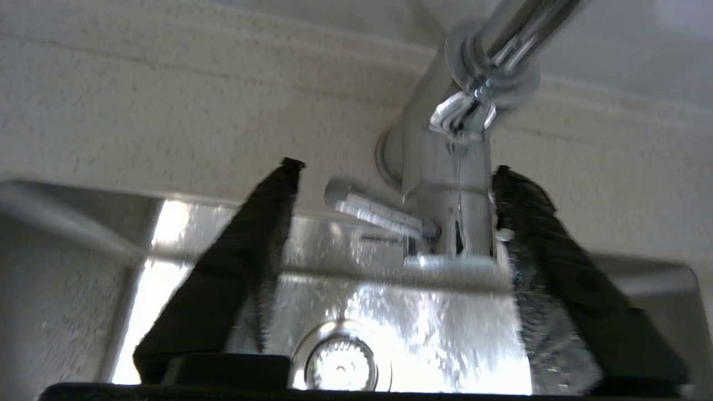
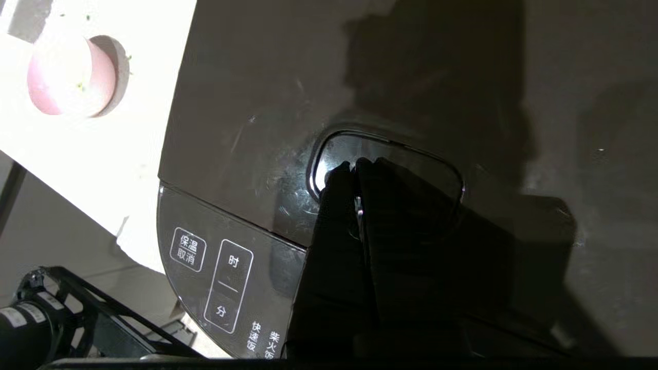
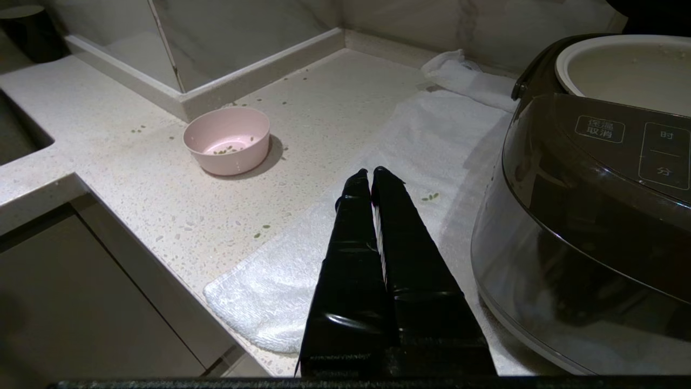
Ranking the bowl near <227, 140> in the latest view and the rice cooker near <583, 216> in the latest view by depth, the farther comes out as the bowl.
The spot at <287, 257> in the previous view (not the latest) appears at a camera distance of 15.6 cm.
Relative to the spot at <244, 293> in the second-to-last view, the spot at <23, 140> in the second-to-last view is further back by 34.5 cm.
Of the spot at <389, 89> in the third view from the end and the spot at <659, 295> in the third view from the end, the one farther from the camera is the spot at <659, 295> in the third view from the end.
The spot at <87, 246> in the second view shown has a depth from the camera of 72.7 cm.
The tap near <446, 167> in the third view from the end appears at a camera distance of 15.9 cm.
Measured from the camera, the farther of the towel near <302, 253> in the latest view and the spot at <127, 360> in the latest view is the spot at <127, 360> in the latest view.
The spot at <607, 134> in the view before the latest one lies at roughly 11.0 cm from the camera.
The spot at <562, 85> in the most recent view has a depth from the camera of 30.7 cm.
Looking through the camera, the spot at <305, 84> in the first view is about 23.5 cm away.
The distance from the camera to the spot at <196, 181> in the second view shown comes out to 17.6 cm.
